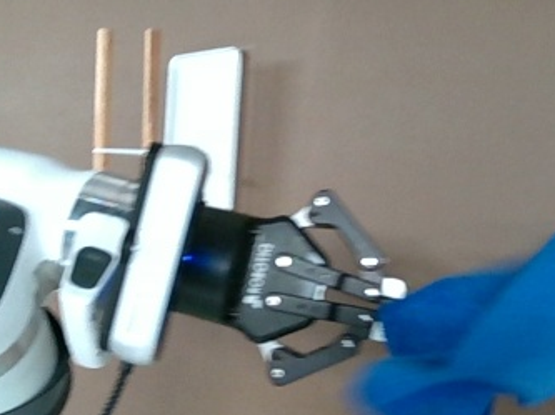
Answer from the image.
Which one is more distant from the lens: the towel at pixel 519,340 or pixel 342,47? I think pixel 342,47.
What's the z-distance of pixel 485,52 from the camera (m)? The camera is 0.561 meters from pixel 485,52.
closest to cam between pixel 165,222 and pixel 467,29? Looks like pixel 165,222.
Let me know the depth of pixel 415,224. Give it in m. Looks like 0.590 meters.
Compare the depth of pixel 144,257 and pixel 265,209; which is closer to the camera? That would be pixel 144,257.
